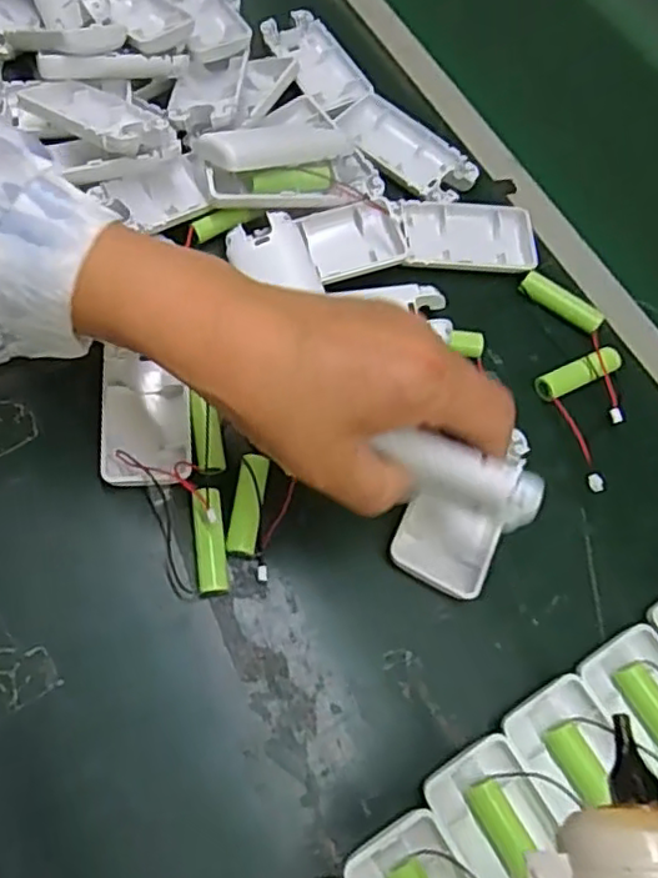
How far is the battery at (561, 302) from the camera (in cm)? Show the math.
Edges: (523, 279), (601, 327)
Real span ≈ 5.5 cm
Apparent span = √((601 - 523)² + (327 - 279)²) = 92 px
Focal length ≈ 720 px
Depth = focal length · real span / apparent span = 720 · 5.5 / 92 = 43.0 cm
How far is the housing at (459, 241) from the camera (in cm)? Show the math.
Edges: (402, 233), (536, 241)
Real span ≈ 8.4 cm
Apparent span = √((536 - 402)² + (241 - 233)²) = 134 px
Depth = focal length · real span / apparent span = 720 · 8.4 / 134 = 45.1 cm
